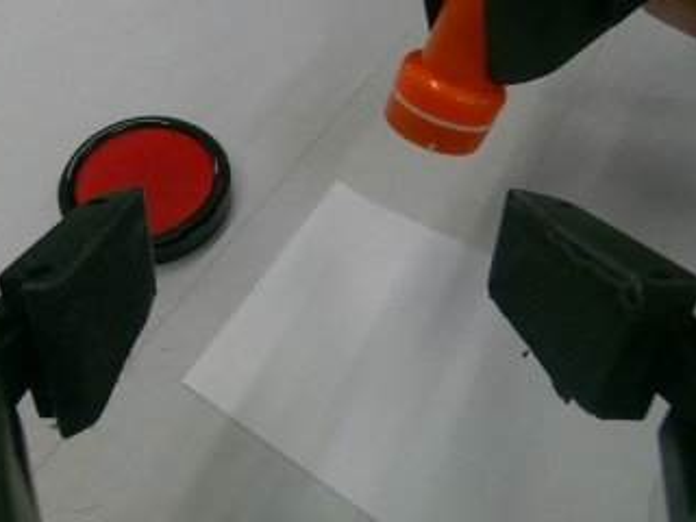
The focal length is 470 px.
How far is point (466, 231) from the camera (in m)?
0.197
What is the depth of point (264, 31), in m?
0.258
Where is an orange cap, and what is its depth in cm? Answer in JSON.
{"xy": [446, 101], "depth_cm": 10.5}
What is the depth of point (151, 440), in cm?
15.5
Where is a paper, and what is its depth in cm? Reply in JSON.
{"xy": [366, 364], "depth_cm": 16.9}
